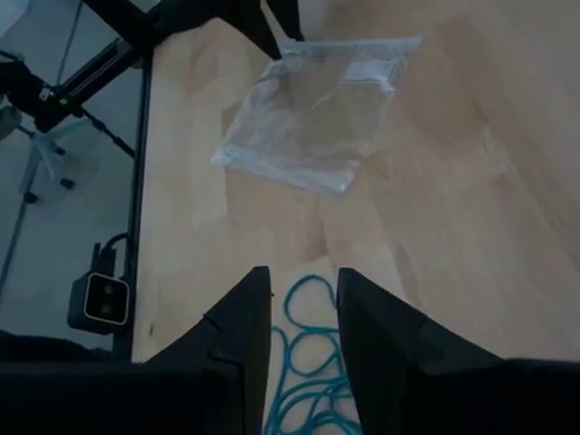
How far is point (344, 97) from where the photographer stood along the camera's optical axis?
344mm

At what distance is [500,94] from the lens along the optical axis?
273mm

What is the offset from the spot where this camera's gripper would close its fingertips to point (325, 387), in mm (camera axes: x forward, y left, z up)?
(136, -20, -87)

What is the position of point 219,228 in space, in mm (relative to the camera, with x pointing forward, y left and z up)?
(353, 64, -10)

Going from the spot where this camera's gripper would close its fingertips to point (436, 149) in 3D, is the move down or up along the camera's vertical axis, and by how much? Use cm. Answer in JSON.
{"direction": "up", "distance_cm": 6.6}

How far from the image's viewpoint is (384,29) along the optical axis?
354 millimetres

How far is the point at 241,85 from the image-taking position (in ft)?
1.415

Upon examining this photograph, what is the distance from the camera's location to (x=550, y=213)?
22.8 centimetres

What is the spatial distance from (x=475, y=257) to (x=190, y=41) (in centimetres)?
47.1

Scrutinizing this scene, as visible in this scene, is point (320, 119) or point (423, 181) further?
point (320, 119)

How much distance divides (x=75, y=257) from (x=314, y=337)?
1.767 metres

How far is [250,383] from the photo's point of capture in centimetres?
6.9

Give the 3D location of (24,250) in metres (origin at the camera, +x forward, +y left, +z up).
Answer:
(1.997, 1.426, -0.179)

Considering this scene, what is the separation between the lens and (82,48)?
9.287ft

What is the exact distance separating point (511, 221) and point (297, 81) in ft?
0.767

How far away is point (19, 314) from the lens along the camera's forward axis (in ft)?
5.765

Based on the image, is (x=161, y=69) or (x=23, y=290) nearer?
(x=161, y=69)

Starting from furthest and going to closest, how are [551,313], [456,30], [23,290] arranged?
1. [23,290]
2. [456,30]
3. [551,313]

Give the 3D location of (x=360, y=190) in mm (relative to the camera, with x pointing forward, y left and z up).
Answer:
(295, -52, 20)

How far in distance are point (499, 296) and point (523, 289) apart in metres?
0.012

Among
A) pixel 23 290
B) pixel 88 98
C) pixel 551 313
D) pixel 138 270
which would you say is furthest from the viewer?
pixel 23 290

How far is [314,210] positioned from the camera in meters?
0.309

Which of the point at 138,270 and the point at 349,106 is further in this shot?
the point at 138,270

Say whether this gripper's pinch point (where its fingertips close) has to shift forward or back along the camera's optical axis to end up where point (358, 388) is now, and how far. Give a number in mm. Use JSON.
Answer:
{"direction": "back", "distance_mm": 24}

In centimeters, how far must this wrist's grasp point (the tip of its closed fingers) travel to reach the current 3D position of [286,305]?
18.1

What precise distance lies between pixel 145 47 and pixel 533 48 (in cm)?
51.4

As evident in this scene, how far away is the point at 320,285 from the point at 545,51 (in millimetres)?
216
